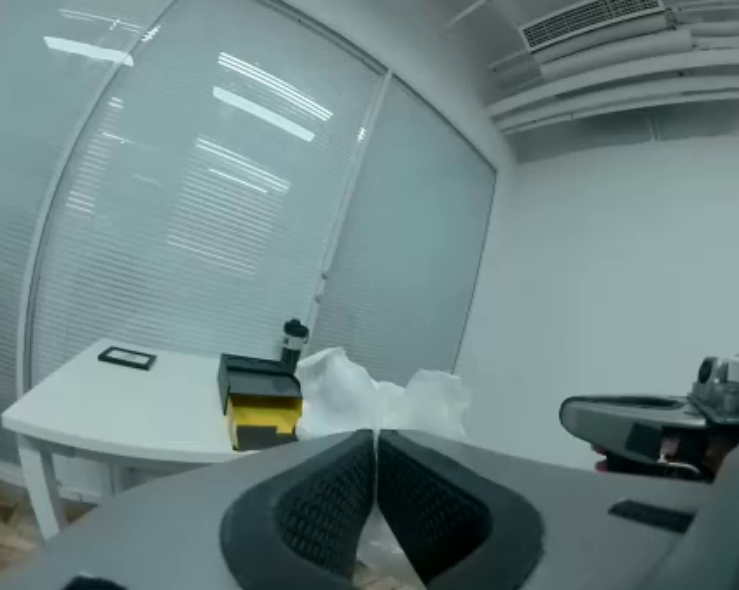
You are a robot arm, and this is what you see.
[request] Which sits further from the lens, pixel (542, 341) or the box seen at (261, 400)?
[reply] Pixel (542, 341)
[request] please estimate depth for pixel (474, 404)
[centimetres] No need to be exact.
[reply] About 147 centimetres
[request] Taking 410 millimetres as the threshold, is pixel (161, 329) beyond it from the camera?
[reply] Yes
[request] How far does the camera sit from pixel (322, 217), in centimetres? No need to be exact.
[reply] About 107 centimetres
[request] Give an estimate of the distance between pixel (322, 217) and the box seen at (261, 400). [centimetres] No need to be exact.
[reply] About 76 centimetres
